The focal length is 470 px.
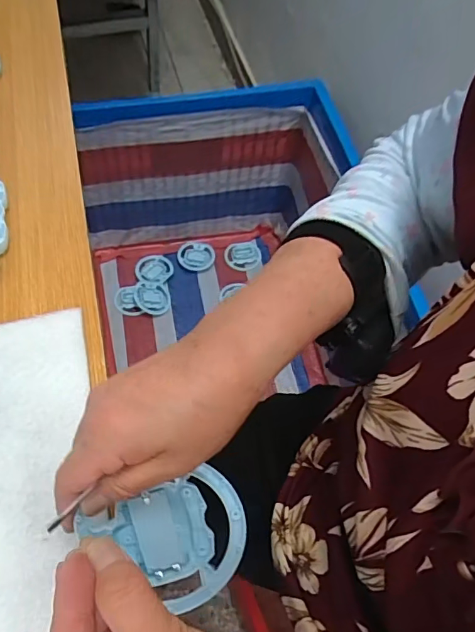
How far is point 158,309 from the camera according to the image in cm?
133.6

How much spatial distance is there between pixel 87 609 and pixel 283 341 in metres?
0.167

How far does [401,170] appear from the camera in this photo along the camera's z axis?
1.177 feet

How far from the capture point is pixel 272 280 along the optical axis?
0.291m

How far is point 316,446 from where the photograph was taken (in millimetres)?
410

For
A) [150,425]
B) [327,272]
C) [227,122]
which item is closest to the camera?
[150,425]

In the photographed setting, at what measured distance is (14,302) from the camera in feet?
1.308

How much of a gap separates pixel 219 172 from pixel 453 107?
1039 millimetres

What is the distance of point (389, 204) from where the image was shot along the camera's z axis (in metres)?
0.345

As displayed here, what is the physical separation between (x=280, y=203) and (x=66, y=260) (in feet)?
3.445

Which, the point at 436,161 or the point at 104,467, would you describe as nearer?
the point at 104,467

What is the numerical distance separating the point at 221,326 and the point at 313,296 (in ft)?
0.191

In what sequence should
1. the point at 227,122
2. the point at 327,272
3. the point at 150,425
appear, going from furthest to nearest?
the point at 227,122 → the point at 327,272 → the point at 150,425

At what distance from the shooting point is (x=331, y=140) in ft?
4.397

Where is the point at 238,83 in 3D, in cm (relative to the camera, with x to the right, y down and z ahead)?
(-3.1, -79.0, 191.4)

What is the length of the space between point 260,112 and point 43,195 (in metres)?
0.827

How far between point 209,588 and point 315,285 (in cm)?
19.9

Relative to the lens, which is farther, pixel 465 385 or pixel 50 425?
pixel 50 425

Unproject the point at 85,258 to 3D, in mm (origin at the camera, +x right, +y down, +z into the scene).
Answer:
(-146, -47, 439)

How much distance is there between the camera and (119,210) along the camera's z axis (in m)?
1.347

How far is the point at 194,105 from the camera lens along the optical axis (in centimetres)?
114.6

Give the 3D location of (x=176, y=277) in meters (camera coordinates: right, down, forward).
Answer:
(-0.193, -0.086, 1.394)

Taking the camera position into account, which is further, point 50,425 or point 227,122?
point 227,122
